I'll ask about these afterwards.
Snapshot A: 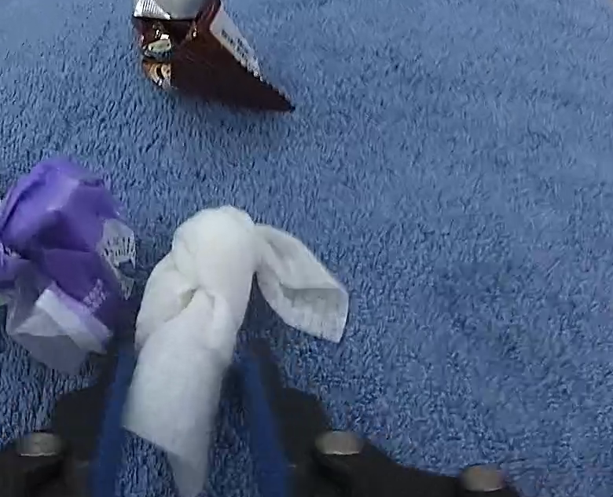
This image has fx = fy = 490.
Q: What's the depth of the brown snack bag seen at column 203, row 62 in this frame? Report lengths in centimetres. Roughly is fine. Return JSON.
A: {"estimate_cm": 15}
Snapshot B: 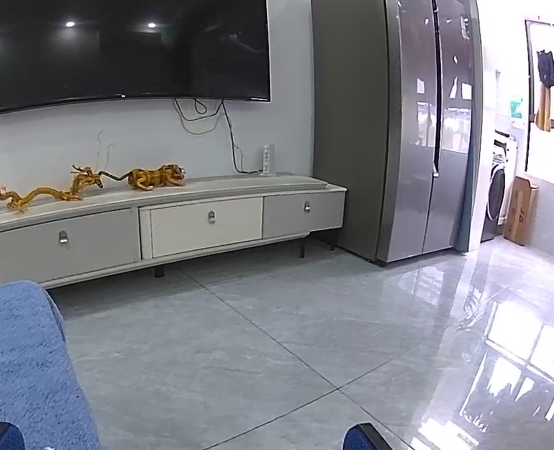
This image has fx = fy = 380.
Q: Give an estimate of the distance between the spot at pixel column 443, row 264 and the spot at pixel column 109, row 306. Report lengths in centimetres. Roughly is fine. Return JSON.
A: {"estimate_cm": 198}
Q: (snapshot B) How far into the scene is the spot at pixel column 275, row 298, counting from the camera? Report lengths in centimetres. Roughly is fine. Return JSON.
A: {"estimate_cm": 158}
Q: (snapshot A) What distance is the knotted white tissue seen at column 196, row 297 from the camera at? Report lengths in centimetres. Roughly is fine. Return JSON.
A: {"estimate_cm": 11}
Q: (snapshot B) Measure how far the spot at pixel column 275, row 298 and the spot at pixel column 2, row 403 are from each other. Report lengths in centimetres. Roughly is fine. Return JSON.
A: {"estimate_cm": 137}
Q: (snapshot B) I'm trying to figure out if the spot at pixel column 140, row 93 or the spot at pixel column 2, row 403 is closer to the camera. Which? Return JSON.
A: {"estimate": "spot at pixel column 2, row 403"}
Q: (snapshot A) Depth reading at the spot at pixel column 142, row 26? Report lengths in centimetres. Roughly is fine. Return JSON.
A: {"estimate_cm": 16}
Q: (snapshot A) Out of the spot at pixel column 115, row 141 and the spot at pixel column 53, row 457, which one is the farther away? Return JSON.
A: {"estimate": "spot at pixel column 115, row 141"}
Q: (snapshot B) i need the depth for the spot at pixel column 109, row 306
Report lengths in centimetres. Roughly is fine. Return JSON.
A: {"estimate_cm": 136}
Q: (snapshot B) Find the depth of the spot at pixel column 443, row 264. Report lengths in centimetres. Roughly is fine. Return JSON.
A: {"estimate_cm": 231}
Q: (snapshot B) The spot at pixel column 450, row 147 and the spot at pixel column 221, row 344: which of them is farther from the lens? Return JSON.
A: {"estimate": "spot at pixel column 450, row 147"}
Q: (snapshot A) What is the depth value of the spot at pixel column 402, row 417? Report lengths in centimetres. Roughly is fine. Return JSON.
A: {"estimate_cm": 12}
